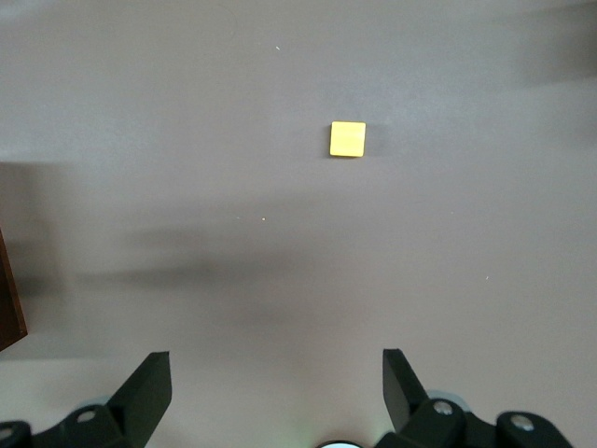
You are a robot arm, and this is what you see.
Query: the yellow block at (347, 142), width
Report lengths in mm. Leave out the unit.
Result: 48
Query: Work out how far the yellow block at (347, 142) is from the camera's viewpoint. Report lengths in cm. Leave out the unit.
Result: 54.0
